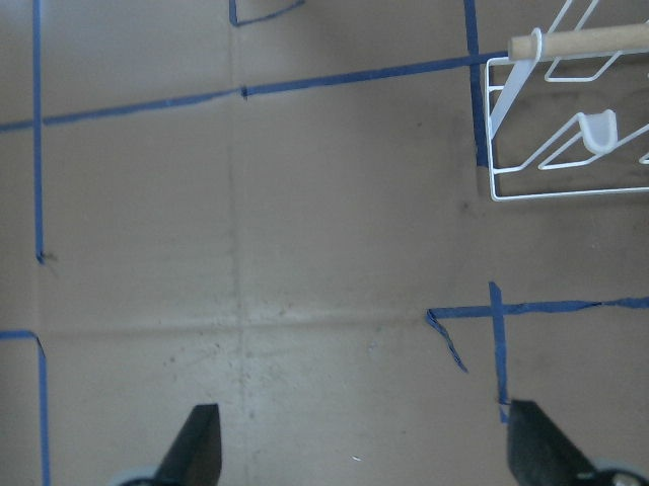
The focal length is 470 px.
distance camera to the spot at pixel (x=430, y=470) - 441 mm.
the spot at pixel (x=236, y=147) distance from viewpoint - 497 mm.
camera range to the spot at pixel (x=582, y=342) - 423 mm.
sensor-to-spot at pixel (x=270, y=19) distance - 498 mm.
depth of the spot at pixel (x=562, y=161) - 433 mm.
the spot at pixel (x=122, y=391) distance to camera - 506 mm.
est. distance the spot at pixel (x=270, y=19) to the spot at pixel (x=236, y=147) - 140 mm.
